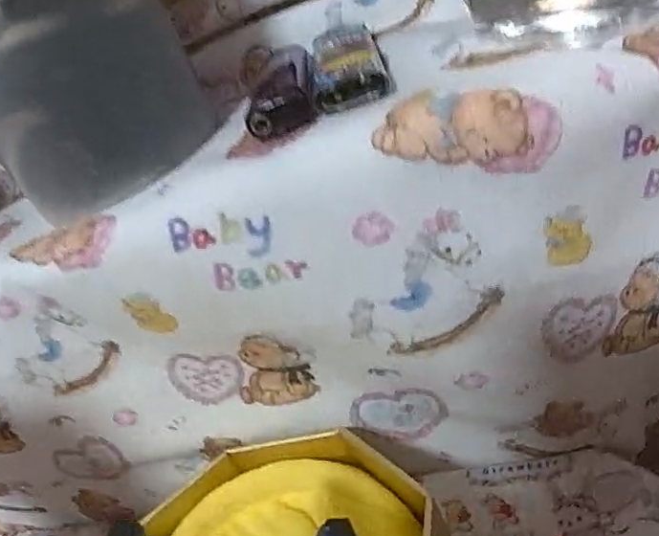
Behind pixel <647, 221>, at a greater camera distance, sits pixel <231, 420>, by 2 in.
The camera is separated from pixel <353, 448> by 8 in.
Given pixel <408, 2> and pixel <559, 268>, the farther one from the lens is pixel <408, 2>.
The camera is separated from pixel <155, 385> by 8 in.
